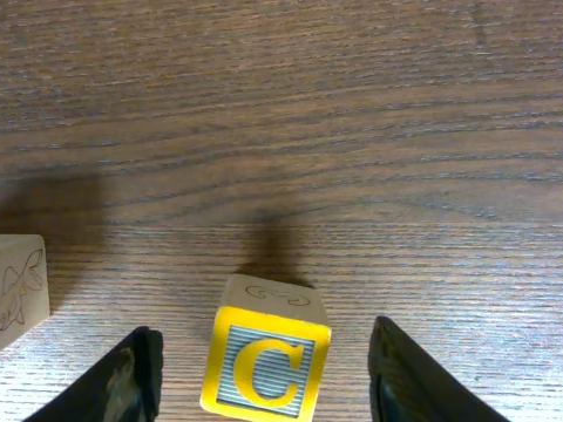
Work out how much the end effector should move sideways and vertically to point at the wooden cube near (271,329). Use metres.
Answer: Adjust 0.006 meters to the right and 0.004 meters up.
